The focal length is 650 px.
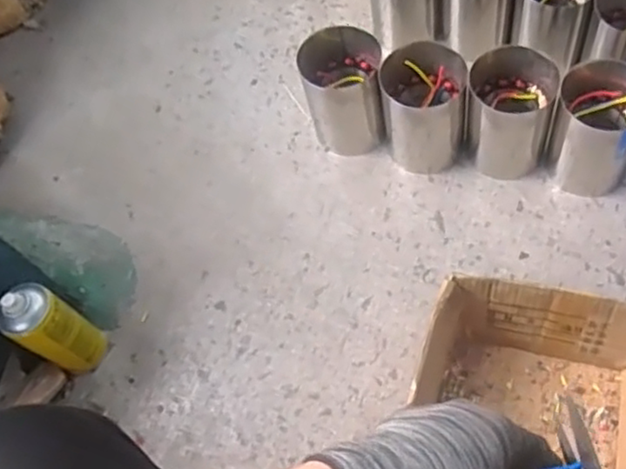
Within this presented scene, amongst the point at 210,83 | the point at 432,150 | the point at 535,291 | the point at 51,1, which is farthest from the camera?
the point at 51,1

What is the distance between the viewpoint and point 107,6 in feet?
4.06

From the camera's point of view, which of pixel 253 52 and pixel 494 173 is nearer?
pixel 494 173

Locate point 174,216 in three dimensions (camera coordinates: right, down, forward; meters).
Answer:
(-0.200, -0.028, 0.993)

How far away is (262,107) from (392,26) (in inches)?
10.07

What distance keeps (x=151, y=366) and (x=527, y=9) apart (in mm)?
741

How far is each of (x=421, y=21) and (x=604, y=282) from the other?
0.52 meters

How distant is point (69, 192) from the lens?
105.6cm

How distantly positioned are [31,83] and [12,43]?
0.11 metres

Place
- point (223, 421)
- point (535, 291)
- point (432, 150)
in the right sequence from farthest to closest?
point (432, 150)
point (223, 421)
point (535, 291)

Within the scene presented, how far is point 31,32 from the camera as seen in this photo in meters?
1.22

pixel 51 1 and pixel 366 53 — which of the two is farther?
pixel 51 1

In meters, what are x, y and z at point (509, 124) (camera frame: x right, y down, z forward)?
(0.261, -0.145, 0.837)

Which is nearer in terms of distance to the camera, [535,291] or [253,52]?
[535,291]

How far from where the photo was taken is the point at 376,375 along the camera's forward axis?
2.753 feet

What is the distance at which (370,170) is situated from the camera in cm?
98.6

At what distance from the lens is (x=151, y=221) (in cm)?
100.1

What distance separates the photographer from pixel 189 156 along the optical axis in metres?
1.04

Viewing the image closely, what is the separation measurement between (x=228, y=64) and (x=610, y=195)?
0.66m

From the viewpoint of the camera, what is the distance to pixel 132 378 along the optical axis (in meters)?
0.90

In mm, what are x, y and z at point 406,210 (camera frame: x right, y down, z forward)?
(136, -35, 939)

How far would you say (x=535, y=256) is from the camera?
87.4 centimetres

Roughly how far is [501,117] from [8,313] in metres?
0.63
